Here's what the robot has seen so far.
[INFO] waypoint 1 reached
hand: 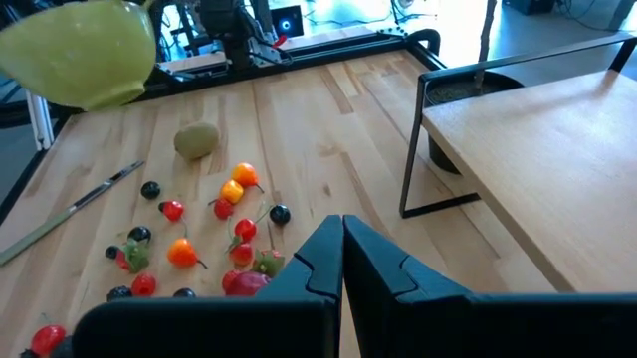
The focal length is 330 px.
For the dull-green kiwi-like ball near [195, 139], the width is 4.9 cm.
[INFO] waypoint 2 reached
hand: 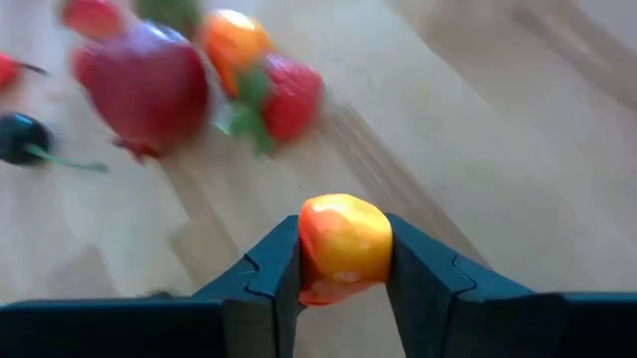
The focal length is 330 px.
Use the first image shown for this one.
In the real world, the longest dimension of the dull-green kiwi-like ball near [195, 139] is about 6.8 cm.
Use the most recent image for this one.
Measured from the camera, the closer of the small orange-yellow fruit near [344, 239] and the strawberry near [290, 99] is the small orange-yellow fruit.
